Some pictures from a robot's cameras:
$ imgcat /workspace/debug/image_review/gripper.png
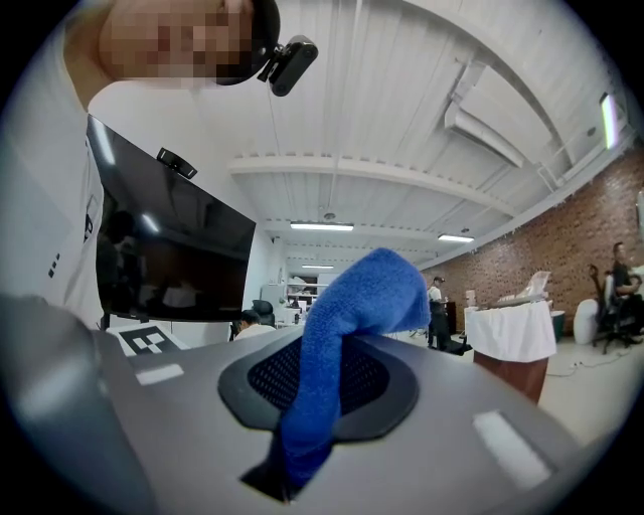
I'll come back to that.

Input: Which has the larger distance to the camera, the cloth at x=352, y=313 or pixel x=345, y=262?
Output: Pixel x=345, y=262.
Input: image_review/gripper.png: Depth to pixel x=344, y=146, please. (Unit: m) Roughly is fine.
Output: About 1.6 m.
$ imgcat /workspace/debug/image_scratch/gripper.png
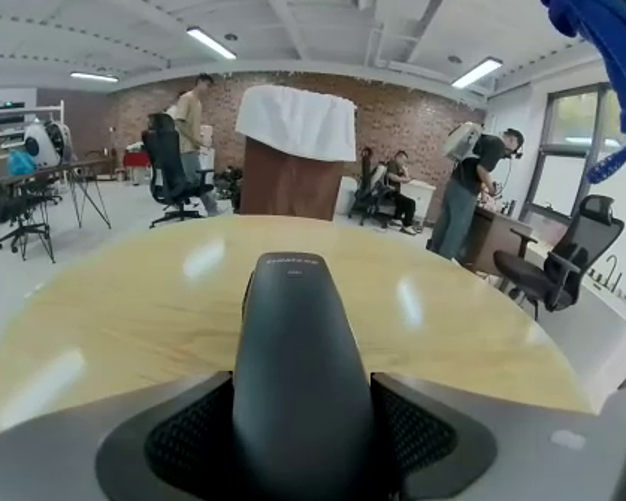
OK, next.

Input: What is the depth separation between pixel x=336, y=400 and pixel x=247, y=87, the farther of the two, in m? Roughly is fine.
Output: About 3.5 m.
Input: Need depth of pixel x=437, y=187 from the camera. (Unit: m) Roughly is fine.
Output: About 3.9 m.
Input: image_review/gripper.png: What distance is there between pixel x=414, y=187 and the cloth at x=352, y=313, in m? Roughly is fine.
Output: About 2.7 m.
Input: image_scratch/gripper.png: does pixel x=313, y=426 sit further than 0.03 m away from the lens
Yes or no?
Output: Yes.
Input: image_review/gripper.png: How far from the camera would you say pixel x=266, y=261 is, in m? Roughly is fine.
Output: About 3.5 m.
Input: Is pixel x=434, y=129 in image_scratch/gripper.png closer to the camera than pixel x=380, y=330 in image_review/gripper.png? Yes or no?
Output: No.
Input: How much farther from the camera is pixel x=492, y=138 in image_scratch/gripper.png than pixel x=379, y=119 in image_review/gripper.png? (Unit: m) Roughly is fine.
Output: 0.3 m.
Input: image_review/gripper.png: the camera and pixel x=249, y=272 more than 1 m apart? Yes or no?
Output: Yes.
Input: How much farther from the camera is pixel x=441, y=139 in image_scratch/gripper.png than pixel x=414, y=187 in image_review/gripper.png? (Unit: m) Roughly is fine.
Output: 1.5 m.
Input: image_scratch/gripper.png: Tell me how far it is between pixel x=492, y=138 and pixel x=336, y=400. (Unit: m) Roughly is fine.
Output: About 2.3 m.
